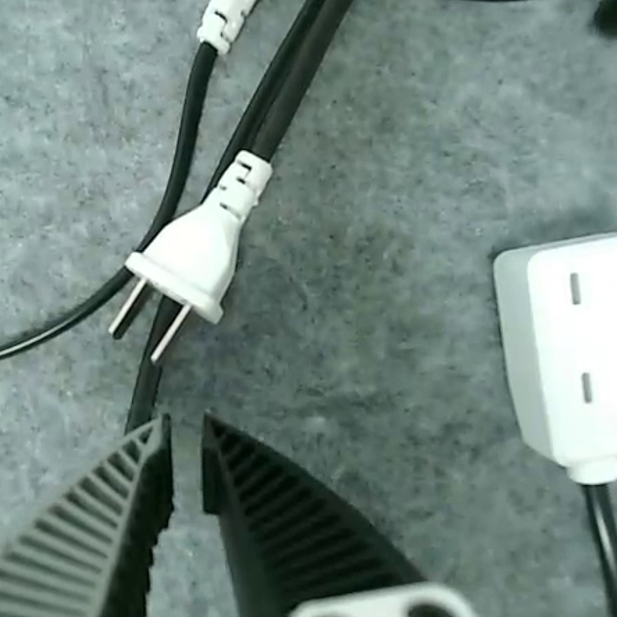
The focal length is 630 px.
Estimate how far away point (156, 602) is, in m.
0.13
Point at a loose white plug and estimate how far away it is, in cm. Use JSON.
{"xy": [193, 261], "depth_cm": 12.1}
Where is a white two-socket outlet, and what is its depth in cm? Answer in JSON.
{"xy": [585, 357], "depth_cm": 11.8}
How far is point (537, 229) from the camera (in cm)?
13.7
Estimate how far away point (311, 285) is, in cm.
13.5
